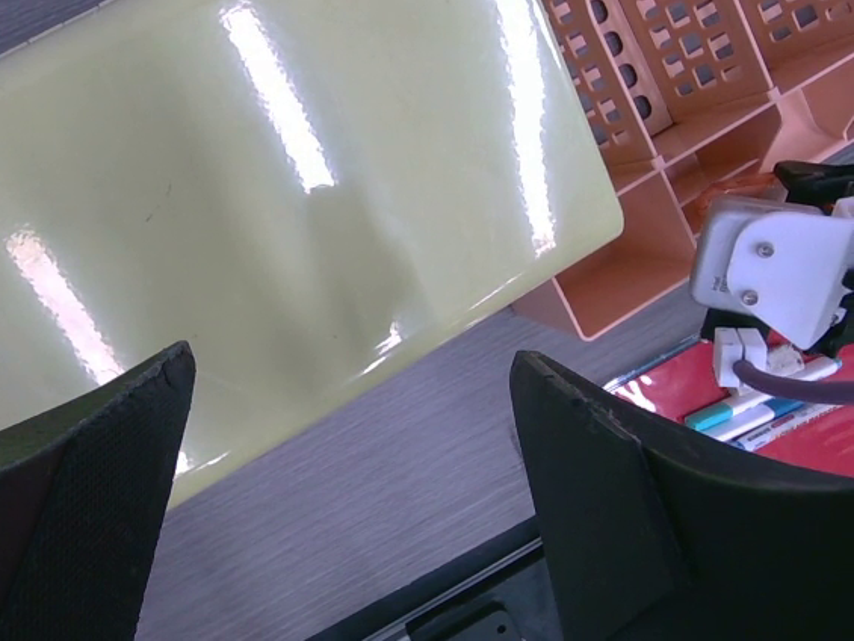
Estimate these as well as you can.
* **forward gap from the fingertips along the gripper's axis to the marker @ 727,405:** 4 inches
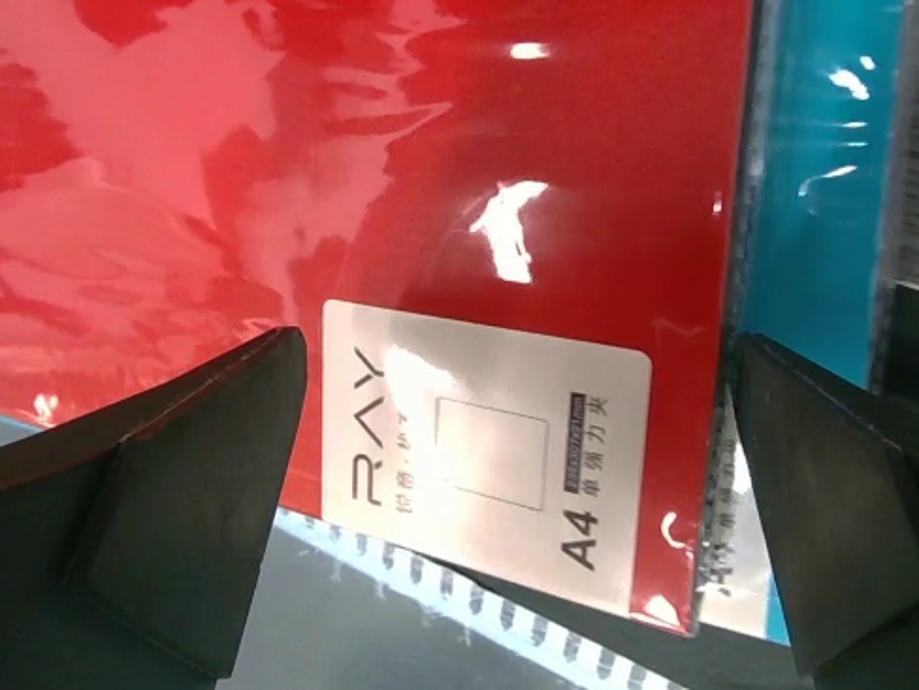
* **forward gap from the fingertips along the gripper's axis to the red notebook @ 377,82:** 2 inches
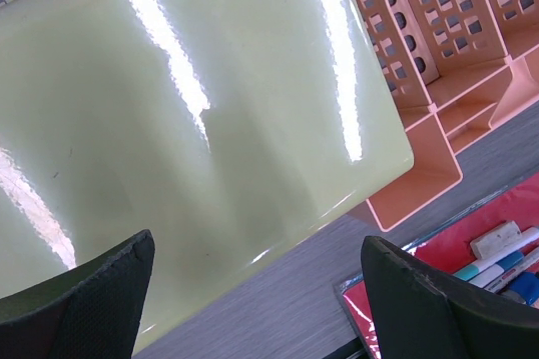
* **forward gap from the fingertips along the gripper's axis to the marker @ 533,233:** 6 inches
